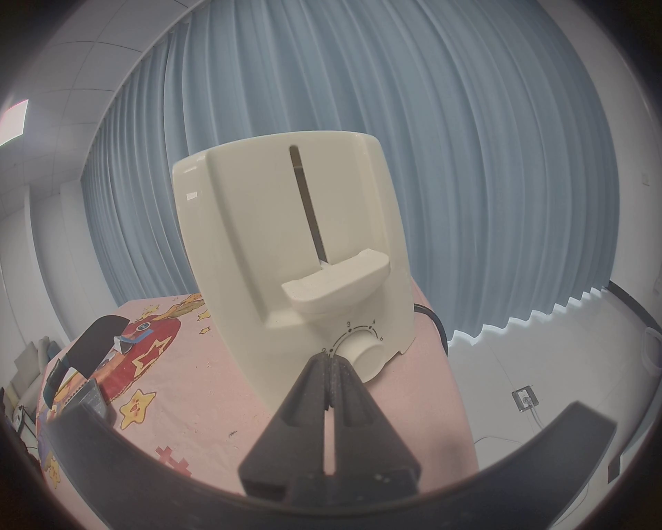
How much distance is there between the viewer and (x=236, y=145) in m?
0.060

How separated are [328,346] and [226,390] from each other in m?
0.123

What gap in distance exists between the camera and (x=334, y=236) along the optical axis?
0.084 meters

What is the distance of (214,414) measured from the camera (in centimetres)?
10.3

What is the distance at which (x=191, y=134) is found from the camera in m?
0.708

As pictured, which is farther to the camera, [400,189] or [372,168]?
[400,189]

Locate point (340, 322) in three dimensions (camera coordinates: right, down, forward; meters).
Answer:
(0.006, 0.030, 0.089)

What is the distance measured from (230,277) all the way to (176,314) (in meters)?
0.397

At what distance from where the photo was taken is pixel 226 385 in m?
0.133

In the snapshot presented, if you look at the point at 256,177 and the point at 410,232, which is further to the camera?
the point at 410,232

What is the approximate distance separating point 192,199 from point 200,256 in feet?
0.073

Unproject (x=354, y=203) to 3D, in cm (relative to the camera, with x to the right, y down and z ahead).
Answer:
(1.2, -3.0, 8.5)

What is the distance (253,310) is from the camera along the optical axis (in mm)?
74

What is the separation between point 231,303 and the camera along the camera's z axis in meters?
0.069

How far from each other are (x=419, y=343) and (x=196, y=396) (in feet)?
0.696

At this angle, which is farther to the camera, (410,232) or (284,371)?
(410,232)

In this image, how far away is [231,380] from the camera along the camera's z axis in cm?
13.8
